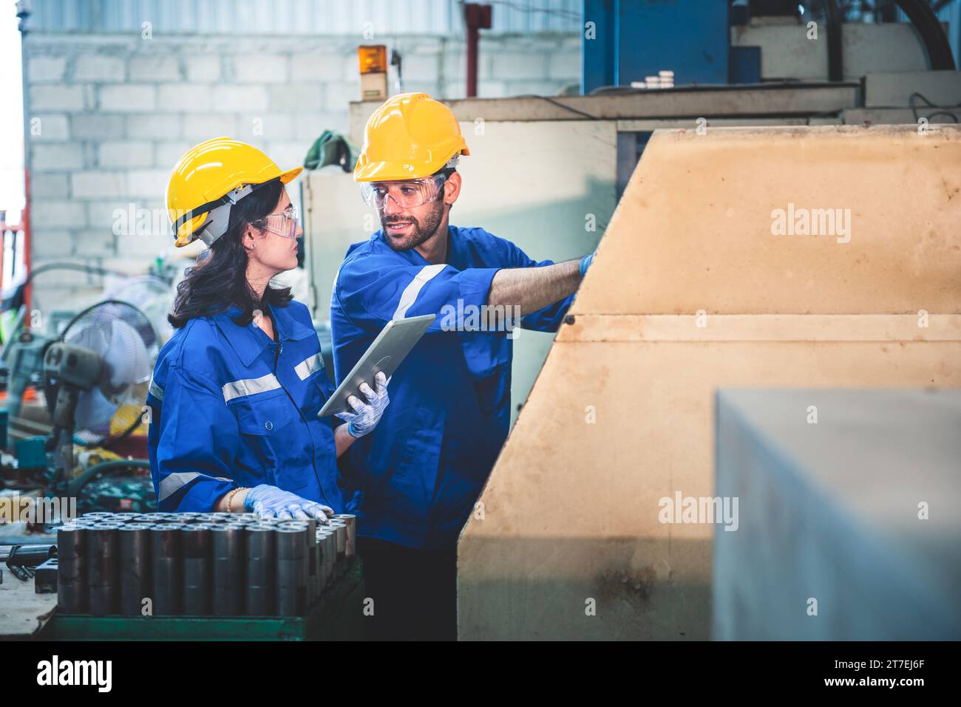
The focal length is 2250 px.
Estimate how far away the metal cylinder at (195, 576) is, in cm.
391.7
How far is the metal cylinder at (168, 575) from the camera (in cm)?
391.9
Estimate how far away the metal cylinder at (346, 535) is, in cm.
417.9
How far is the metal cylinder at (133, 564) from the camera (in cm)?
392.3
